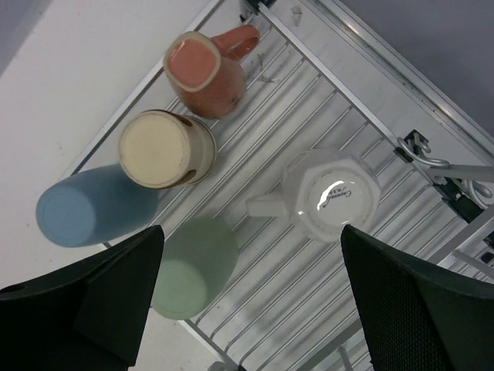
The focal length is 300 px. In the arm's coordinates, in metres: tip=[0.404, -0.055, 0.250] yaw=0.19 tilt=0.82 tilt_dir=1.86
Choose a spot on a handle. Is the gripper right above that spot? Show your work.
Handle: pixel (237, 42)
Where the gripper would land: (265, 201)
Gap right in the image ≈ -0.026 m
Gap up in the image ≈ 0.137 m
Image right, in the arm's axes = (cos(yaw), sin(yaw)) = (cos(0.19), sin(0.19)) = (0.982, 0.189)
Image up, in the arm's axes = (-sin(yaw), cos(yaw)) = (-0.189, 0.982)
Move = gap right × image right + gap up × image up = -0.026 × (0.982, 0.189) + 0.137 × (-0.189, 0.982) = (-0.051, 0.130) m
Target = tip + move = (0.404, -0.055) + (-0.051, 0.130) = (0.353, 0.075) m
Length of the move = √((-0.051)² + 0.130²) = 0.140 m
Lined up (within 0.02 m)? 0.140 ≥ 0.02, so no
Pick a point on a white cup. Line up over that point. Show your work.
White cup: pixel (329, 192)
Where the gripper would land: (265, 201)
Gap right in the image ≈ 0.049 m
Gap up in the image ≈ 0.012 m
Image right, in the arm's axes = (cos(yaw), sin(yaw)) = (cos(0.19), sin(0.19)) = (0.982, 0.189)
Image up, in the arm's axes = (-sin(yaw), cos(yaw)) = (-0.189, 0.982)
Move = gap right × image right + gap up × image up = 0.049 × (0.982, 0.189) + 0.012 × (-0.189, 0.982) = (0.046, 0.021) m
Target = tip + move = (0.404, -0.055) + (0.046, 0.021) = (0.450, -0.034) m
Length of the move = √(0.046² + 0.021²) = 0.051 m
Lined up already (within 0.02 m)? 0.051 ≥ 0.02, so no
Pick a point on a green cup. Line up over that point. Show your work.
Green cup: pixel (201, 250)
Where the gripper would land: (265, 201)
Gap right in the image ≈ -0.055 m
Gap up in the image ≈ -0.042 m
Image right, in the arm's axes = (cos(yaw), sin(yaw)) = (cos(0.19), sin(0.19)) = (0.982, 0.189)
Image up, in the arm's axes = (-sin(yaw), cos(yaw)) = (-0.189, 0.982)
Move = gap right × image right + gap up × image up = -0.055 × (0.982, 0.189) + (-0.042) × (-0.189, 0.982) = (-0.046, -0.052) m
Target = tip + move = (0.404, -0.055) + (-0.046, -0.052) = (0.358, -0.107) m
Length of the move = √((-0.046)² + (-0.052)²) = 0.069 m
Lined up already (within 0.02 m)? 0.069 ≥ 0.02, so no
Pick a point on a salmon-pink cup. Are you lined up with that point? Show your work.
Salmon-pink cup: pixel (204, 73)
Where the gripper would land: (265, 201)
Gap right in the image ≈ -0.047 m
Gap up in the image ≈ 0.104 m
Image right, in the arm's axes = (cos(yaw), sin(yaw)) = (cos(0.19), sin(0.19)) = (0.982, 0.189)
Image up, in the arm's axes = (-sin(yaw), cos(yaw)) = (-0.189, 0.982)
Move = gap right × image right + gap up × image up = -0.047 × (0.982, 0.189) + 0.104 × (-0.189, 0.982) = (-0.066, 0.093) m
Target = tip + move = (0.404, -0.055) + (-0.066, 0.093) = (0.338, 0.038) m
Length of the move = √((-0.066)² + 0.093²) = 0.114 m
Lined up (within 0.02 m)? 0.114 ≥ 0.02, so no
